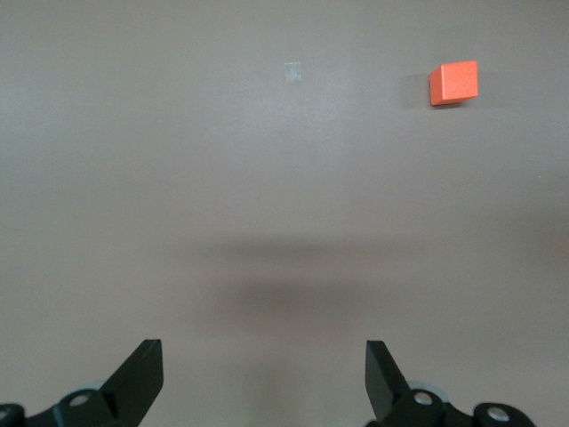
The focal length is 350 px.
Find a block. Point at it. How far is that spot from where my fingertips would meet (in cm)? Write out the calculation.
Where the fingertips would meet: at (265, 347), depth ~ 16.4 cm
Block: at (453, 80), depth ~ 48.0 cm
Ahead = object depth - fingertip depth = 48.0 - 16.4 = 31.6 cm
Right of the fingertips ~ 24.4 cm
Down from the fingertips ~ -25.5 cm
Distance = sqrt(ahead**2 + right**2 + down**2) = sqrt(31.6**2 + 24.4**2 + (-25.5)**2) = 47.4 cm
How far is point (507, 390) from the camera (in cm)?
59.3
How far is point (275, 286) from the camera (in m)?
0.586
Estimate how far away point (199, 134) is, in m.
0.554
